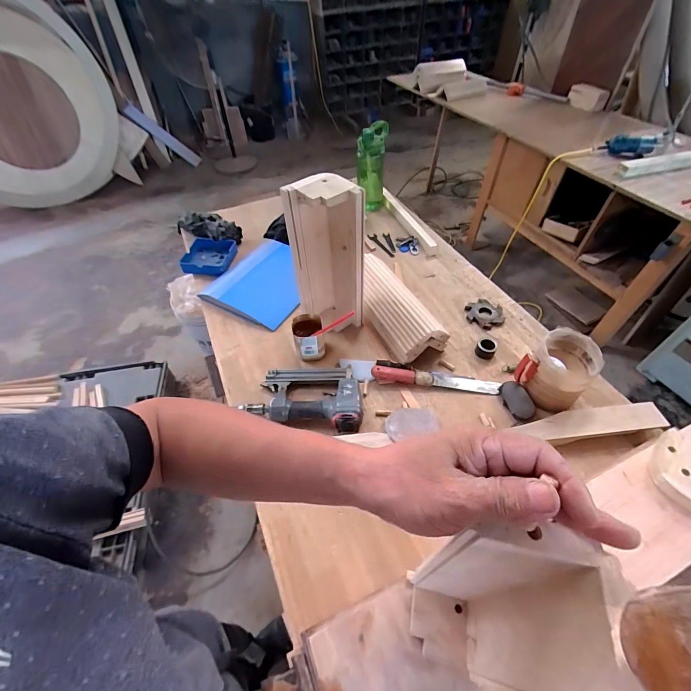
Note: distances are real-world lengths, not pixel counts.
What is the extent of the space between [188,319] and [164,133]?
150.7 centimetres

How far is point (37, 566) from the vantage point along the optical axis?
0.20 meters

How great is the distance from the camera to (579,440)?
681mm

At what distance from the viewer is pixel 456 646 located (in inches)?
17.42

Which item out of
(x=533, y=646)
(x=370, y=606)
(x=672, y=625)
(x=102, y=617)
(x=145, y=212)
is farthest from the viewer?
(x=145, y=212)

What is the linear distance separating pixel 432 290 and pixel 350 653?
0.83 metres

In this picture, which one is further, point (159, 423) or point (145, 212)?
point (145, 212)

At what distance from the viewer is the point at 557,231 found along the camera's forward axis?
1.81 metres

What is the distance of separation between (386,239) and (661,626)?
1116mm

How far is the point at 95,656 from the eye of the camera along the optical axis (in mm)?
204

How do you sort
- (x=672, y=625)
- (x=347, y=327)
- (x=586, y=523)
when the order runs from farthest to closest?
(x=347, y=327), (x=586, y=523), (x=672, y=625)

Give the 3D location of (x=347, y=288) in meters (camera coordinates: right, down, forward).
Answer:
(0.004, -0.142, 0.842)

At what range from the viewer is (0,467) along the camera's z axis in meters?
0.20

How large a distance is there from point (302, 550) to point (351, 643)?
0.529 ft

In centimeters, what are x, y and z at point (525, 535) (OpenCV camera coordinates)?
(12.0, 12.6, 22.7)

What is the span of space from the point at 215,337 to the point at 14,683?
0.77m

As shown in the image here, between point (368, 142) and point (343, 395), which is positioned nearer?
point (343, 395)

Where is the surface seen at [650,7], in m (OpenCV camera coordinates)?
(1.517, -1.684, 1.693)

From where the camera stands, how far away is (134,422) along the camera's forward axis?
308 millimetres

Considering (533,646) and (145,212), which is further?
(145,212)

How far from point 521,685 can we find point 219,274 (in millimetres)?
1046

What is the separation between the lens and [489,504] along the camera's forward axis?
0.666 feet

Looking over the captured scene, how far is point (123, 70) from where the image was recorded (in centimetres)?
176.3
